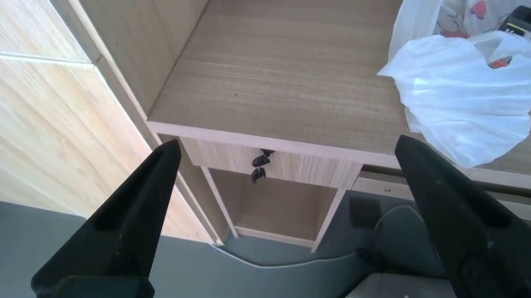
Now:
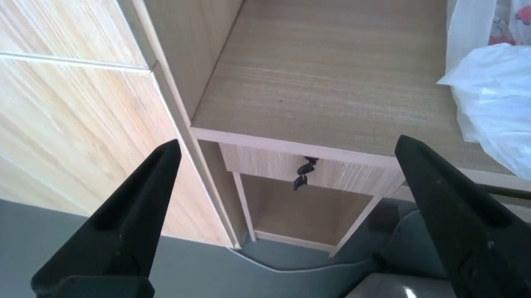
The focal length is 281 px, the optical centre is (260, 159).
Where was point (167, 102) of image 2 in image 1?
[118, 96]
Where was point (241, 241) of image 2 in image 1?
[223, 238]
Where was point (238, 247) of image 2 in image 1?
[219, 243]
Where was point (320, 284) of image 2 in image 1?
[301, 279]
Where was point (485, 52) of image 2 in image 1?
[419, 44]
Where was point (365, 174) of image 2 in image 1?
[322, 166]
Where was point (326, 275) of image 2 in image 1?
[307, 270]
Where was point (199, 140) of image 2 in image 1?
[159, 134]
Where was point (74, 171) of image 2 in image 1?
[47, 167]
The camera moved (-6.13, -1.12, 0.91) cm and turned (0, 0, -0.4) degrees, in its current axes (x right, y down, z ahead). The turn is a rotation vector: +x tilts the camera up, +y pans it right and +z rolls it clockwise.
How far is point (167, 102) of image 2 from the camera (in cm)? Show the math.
In image 1: (118, 96)
Lens distortion: small
Corrected for the turn = (118, 96) rotated by (0, 0, 0.4) degrees = (118, 95)
Parallax in x = 118 - 167 = -49 px
Pixels from centre = 118 - 260 = -142 px
Depth = (focal length × move right - pixels from centre × move ahead) / parallax = (281 × (-6.13) - (-142) × 0.91) / (-49) = (-1722.53 - (-129.22)) / (-49) = -1593.31 / (-49) = 32.5 cm
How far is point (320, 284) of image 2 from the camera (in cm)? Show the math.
In image 1: (301, 279)
Lens distortion: small
Corrected for the turn = (301, 279) rotated by (0, 0, 0.4) degrees = (300, 279)
Parallax in x = 300 - 320 = -20 px
Pixels from centre = 300 - 260 = 40 px
Depth = (focal length × move right - pixels from centre × move ahead) / parallax = (281 × (-6.13) - 40 × 0.91) / (-20) = (-1722.53 - 36.4) / (-20) = -1758.93 / (-20) = 87.9 cm
